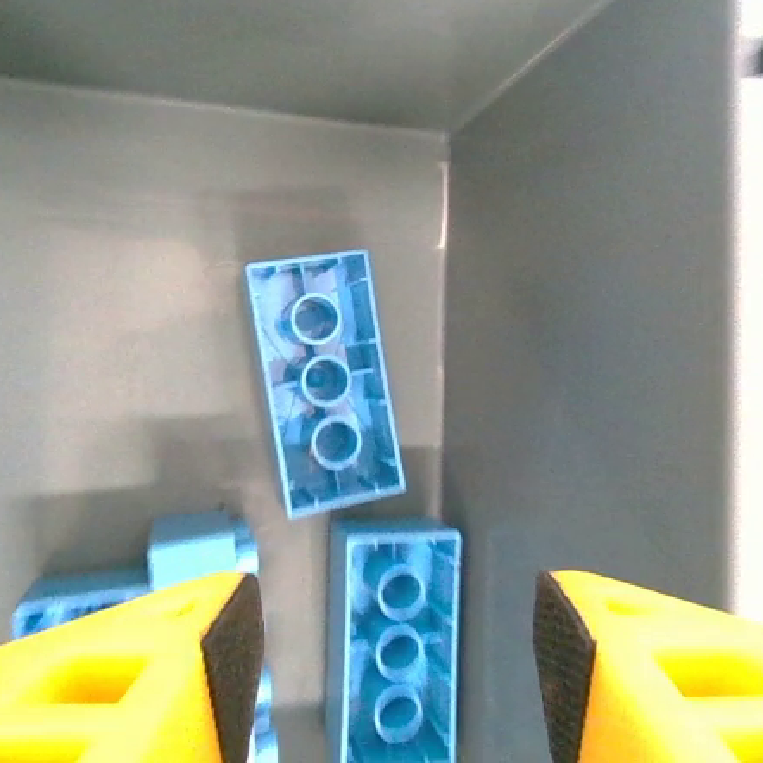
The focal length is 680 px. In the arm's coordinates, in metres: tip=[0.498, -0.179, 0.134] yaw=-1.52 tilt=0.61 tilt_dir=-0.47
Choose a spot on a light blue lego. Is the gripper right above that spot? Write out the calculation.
Light blue lego: at (316, 318)
Spot straight below the gripper: (283, 507)
Offset right in the picture: about 0.010 m
Offset up in the picture: about 0.050 m
Picture right, in the arm's axes = (cos(yaw), sin(yaw)) = (cos(-1.52), sin(-1.52)) = (0.051, -0.999)
Picture up, in the arm's axes = (-sin(yaw), cos(yaw)) = (0.999, 0.051)
Move = offset right * picture right + offset up * picture up = 0.010 * (0.051, -0.999) + 0.050 * (0.999, 0.051) = (0.050, -0.007) m
Target = tip + move = (0.498, -0.179) + (0.050, -0.007) = (0.548, -0.186) m
Distance to move = sqrt(0.050^2 + (-0.007)^2) = 0.050 m
Lined up (within 0.02 m)? 0.050 >= 0.02, so no
